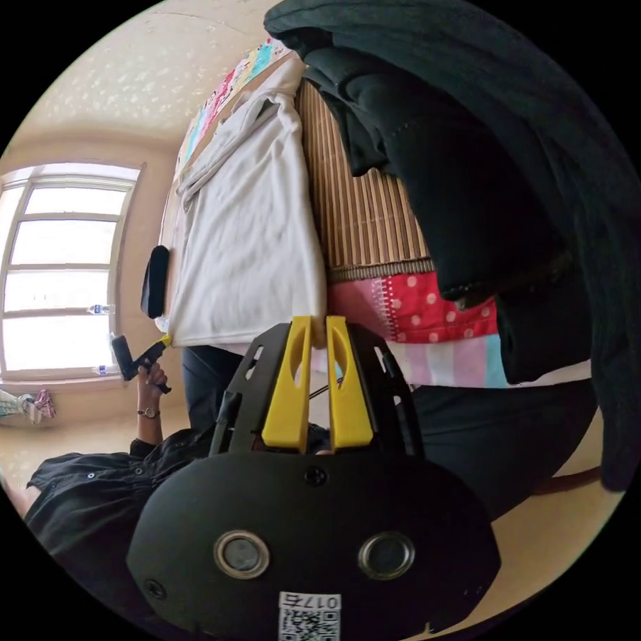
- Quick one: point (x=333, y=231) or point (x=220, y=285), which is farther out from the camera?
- It's point (x=220, y=285).
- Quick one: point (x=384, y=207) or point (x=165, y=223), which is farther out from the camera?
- It's point (x=165, y=223).
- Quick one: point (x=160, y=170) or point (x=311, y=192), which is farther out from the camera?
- It's point (x=160, y=170).
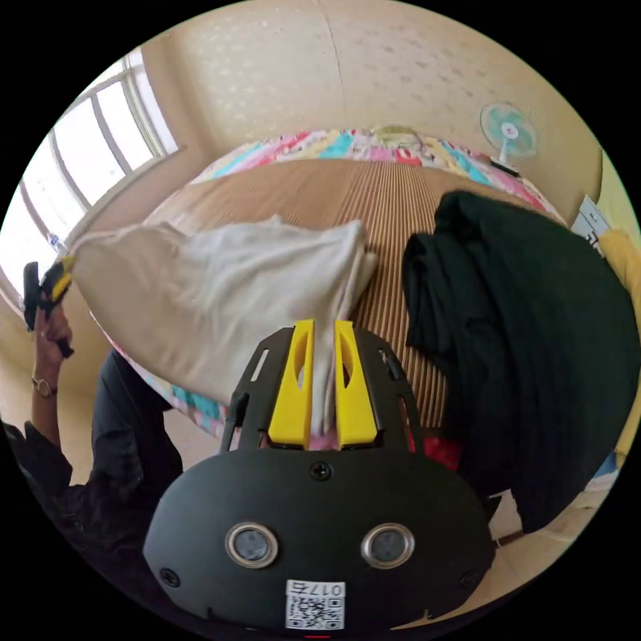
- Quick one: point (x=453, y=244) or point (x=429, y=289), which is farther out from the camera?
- It's point (x=429, y=289).
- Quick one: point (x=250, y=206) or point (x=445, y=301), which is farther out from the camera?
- It's point (x=250, y=206).
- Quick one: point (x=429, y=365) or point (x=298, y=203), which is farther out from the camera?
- It's point (x=298, y=203).
